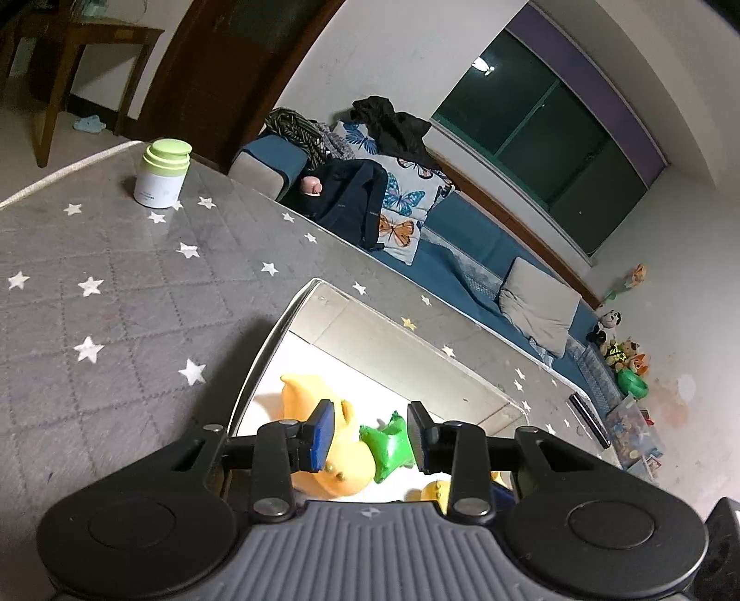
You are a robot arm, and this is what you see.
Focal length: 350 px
### From the blue sofa near (463, 241), how far is the star-patterned grey bench near (116, 287) in feet? A rough figure will do. Tell me briefly.
approx 6 feet

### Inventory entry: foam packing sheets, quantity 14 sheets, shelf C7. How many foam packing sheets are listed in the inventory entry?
The entry lists 14 sheets.

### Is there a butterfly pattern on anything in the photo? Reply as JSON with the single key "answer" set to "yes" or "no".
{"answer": "yes"}

### i need the depth for the blue sofa near (463, 241)
Answer in feet. A rough figure will do. Tell me briefly.
Around 6 feet.

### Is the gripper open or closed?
The gripper is open.

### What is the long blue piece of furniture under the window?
a sofa

